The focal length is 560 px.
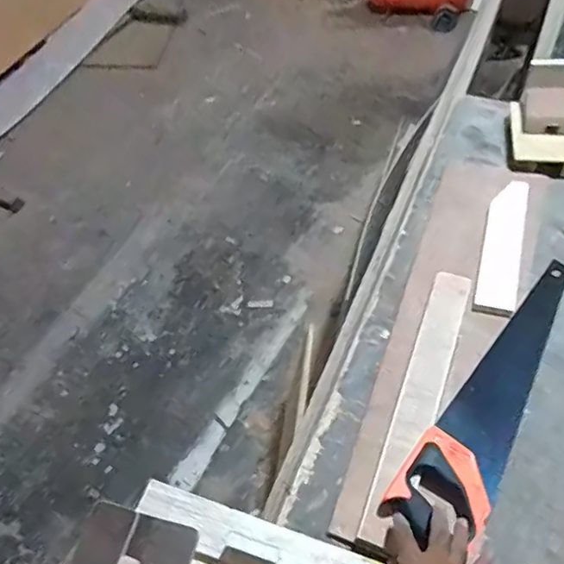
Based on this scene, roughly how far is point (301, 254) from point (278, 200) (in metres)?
0.307

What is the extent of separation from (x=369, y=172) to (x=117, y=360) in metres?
1.287

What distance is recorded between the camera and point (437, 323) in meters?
0.838

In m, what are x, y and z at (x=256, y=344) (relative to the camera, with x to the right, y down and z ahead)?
(-0.085, 0.211, 1.871)

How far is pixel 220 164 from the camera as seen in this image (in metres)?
2.480

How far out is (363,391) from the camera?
80.4 cm

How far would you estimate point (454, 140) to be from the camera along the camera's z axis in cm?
112.4

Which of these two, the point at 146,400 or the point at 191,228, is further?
the point at 191,228

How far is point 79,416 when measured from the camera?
69.86 inches

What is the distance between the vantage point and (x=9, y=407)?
5.920ft

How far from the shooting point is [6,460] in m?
1.694

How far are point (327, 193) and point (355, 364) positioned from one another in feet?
5.181

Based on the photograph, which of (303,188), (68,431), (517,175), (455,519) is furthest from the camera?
(303,188)

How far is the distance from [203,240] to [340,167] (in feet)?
2.242

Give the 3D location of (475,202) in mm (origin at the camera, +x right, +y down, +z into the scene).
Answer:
(334, -135, 993)

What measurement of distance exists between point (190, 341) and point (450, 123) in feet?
3.705

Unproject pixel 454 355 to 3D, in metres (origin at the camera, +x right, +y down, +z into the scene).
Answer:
(0.247, 0.107, 0.804)

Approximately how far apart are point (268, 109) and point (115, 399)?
5.295 feet

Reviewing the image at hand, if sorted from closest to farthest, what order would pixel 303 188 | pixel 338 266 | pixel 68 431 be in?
pixel 68 431, pixel 338 266, pixel 303 188

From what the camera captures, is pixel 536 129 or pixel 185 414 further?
pixel 185 414

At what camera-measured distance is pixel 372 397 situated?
2.531 feet

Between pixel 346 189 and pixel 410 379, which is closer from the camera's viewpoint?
pixel 410 379

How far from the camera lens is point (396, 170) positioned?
142.3 centimetres
